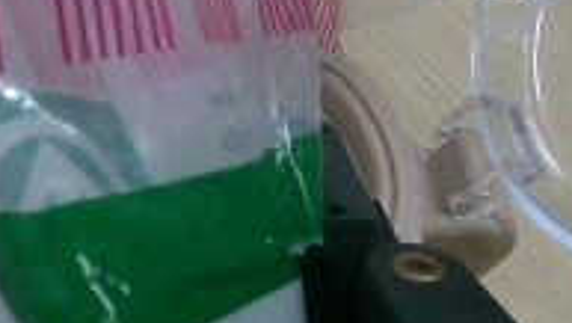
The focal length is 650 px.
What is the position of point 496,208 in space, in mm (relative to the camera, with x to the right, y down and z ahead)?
(40, 9, 131)

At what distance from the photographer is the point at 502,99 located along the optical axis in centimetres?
12.3

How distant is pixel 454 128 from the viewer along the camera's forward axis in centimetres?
12.8

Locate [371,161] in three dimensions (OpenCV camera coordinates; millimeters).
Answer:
(17, 0, 130)

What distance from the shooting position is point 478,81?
12.4 centimetres

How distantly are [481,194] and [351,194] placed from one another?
0.149 ft

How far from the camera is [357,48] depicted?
280mm

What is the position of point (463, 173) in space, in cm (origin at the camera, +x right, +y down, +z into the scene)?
(3.3, 0.2, 12.6)

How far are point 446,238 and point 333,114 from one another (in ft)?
0.111

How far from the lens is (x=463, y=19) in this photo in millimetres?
313

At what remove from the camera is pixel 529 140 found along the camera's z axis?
12.2 cm

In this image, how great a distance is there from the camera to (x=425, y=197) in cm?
13.1

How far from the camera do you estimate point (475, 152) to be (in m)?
0.124

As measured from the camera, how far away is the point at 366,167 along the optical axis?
13.1 centimetres
